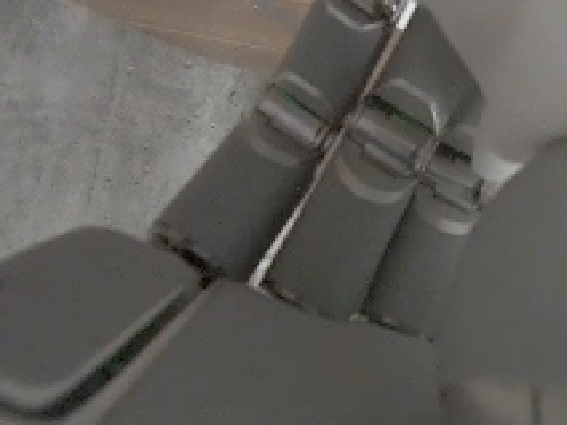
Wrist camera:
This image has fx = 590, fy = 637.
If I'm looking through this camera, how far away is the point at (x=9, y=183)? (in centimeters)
53.6 cm

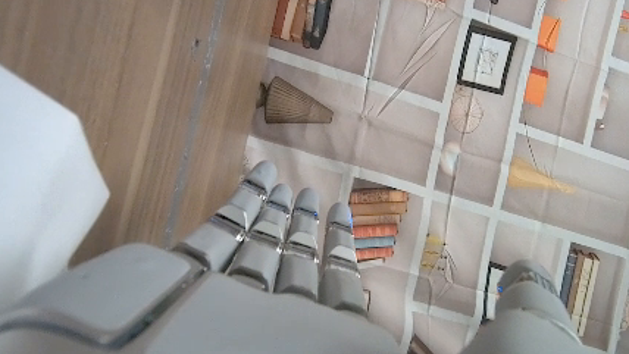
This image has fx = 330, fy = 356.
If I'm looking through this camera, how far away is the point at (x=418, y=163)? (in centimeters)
60.0 cm

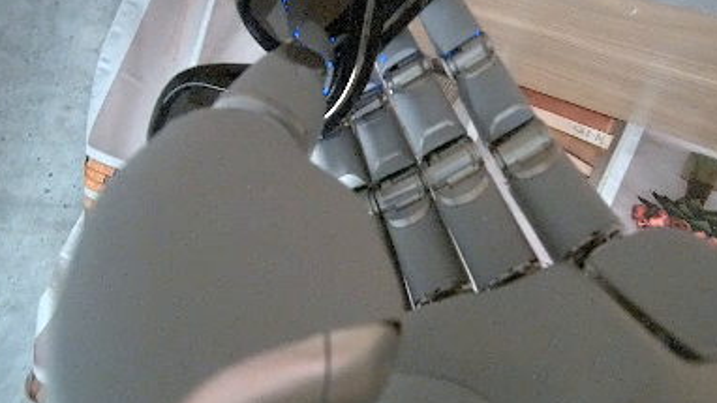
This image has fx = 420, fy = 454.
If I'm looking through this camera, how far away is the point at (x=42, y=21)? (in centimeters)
79.4 cm

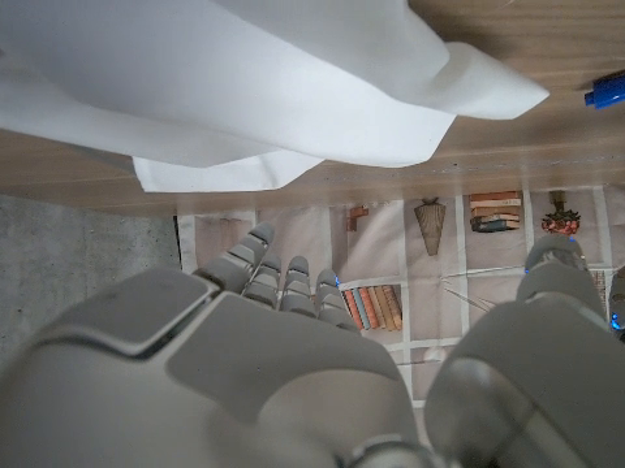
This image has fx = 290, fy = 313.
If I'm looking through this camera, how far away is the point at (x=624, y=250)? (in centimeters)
67.2 cm

